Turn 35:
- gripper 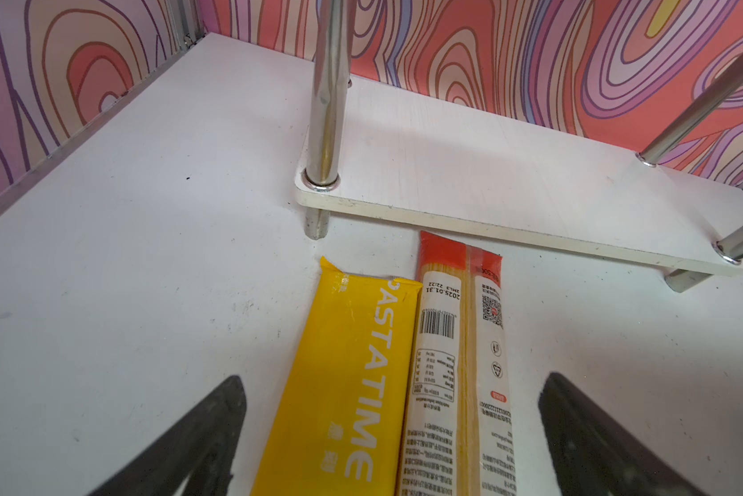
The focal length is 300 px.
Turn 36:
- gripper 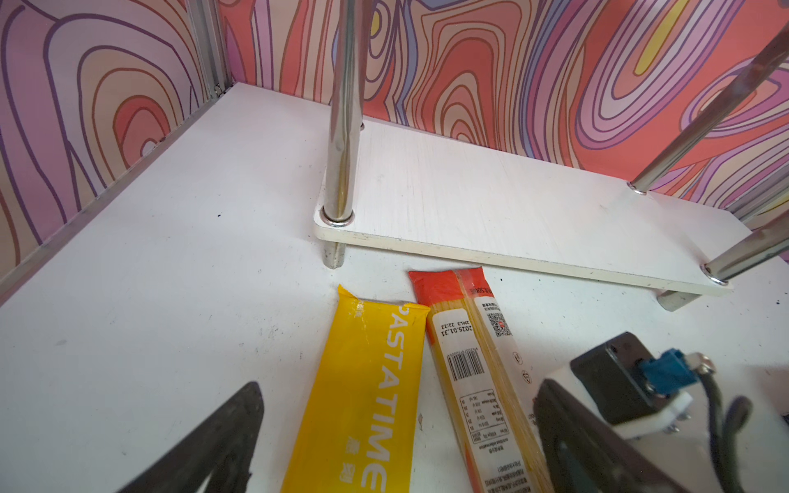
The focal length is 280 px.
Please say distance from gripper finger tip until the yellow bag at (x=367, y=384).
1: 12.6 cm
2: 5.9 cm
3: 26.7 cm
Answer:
1
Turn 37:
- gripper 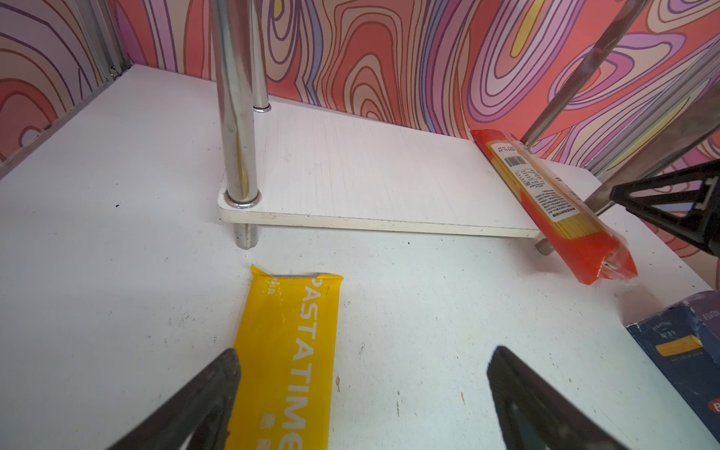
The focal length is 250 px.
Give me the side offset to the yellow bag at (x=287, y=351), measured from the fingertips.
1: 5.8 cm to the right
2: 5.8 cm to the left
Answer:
2
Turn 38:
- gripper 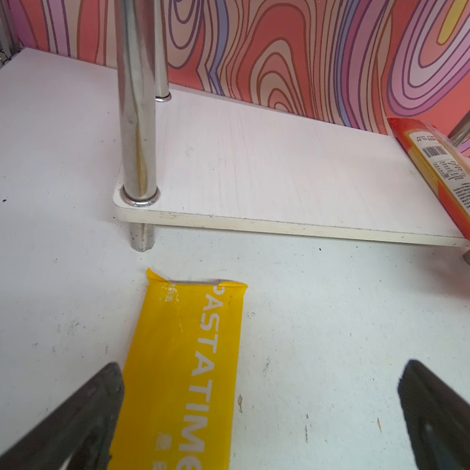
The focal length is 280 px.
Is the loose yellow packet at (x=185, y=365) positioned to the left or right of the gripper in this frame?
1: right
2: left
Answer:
2
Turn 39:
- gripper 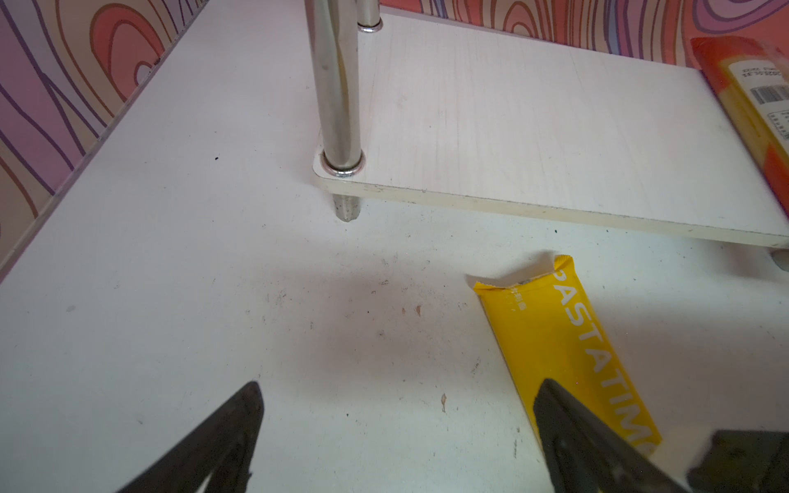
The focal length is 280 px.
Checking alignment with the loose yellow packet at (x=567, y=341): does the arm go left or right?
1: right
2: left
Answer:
1
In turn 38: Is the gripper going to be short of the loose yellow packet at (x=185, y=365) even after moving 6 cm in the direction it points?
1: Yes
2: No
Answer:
1
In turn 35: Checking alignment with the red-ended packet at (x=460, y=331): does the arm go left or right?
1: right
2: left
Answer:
1
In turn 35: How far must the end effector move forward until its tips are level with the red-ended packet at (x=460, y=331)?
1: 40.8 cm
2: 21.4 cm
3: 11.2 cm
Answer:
3
